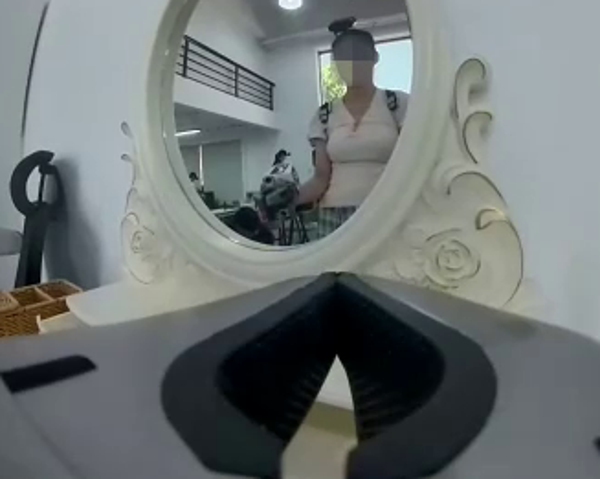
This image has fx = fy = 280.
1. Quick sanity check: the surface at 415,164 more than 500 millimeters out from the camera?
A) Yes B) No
B)
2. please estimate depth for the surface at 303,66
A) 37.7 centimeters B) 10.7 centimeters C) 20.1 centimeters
A)
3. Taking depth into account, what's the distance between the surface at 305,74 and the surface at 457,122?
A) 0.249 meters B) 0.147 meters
A)
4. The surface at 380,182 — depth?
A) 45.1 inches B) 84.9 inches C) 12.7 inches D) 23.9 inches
C)
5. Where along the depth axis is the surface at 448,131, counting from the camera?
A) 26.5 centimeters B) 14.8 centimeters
A)
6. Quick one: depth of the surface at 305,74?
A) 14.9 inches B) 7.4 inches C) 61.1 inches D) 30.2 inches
A)
